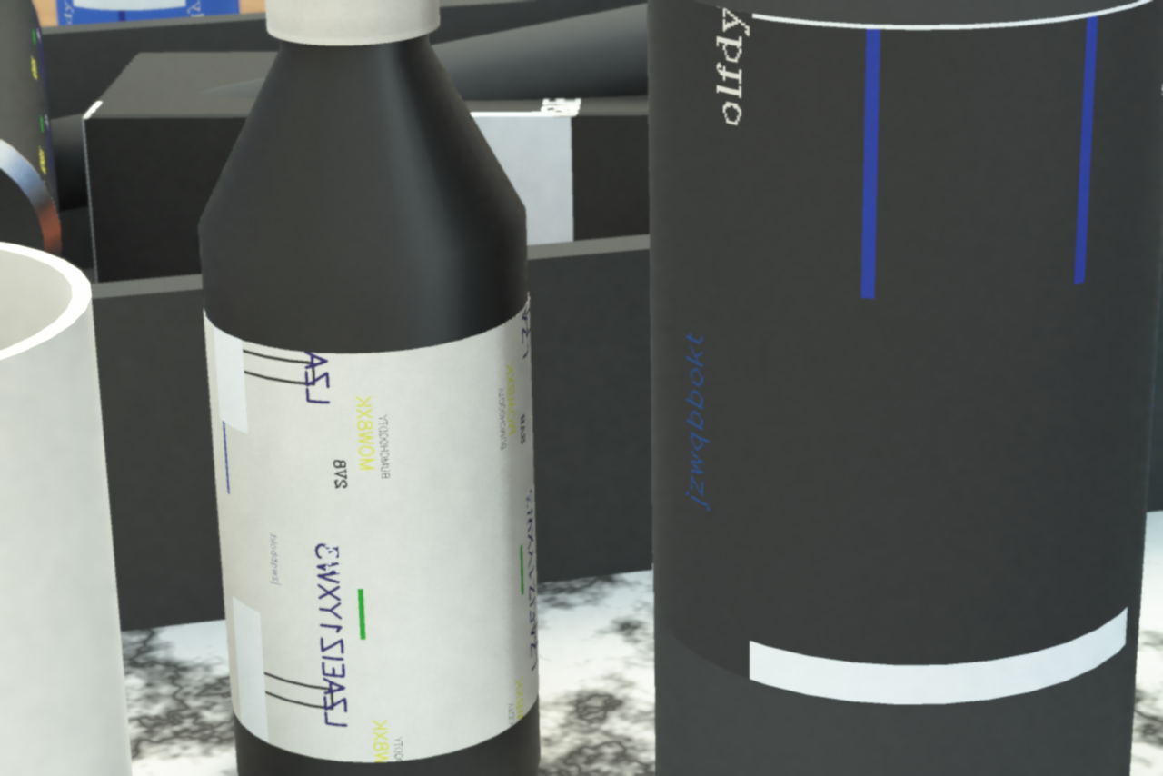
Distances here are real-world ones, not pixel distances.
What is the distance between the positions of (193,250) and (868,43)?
0.329 meters

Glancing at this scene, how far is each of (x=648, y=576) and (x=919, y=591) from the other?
0.521ft

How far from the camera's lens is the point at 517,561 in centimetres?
48.5

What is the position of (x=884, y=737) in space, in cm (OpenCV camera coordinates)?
(5.1, 5.9, 44.7)

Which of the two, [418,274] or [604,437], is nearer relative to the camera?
[418,274]

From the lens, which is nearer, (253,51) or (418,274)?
(418,274)

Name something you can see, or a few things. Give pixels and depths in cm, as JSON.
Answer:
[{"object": "bottle", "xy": [372, 412], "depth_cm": 45.8}]

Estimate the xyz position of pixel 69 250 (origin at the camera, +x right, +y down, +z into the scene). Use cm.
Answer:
(-15.3, -4.1, 79.5)

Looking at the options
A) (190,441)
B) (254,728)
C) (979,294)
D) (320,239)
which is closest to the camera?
(979,294)

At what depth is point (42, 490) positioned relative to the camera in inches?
17.10

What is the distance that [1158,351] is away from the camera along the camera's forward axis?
60.5cm

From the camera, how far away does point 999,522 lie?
435 mm

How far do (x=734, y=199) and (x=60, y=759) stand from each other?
0.148 metres

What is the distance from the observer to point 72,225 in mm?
792

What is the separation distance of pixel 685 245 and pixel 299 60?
0.075 m

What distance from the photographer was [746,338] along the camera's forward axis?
43.4cm

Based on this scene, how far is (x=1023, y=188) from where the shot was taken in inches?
16.36

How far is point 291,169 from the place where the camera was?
453mm
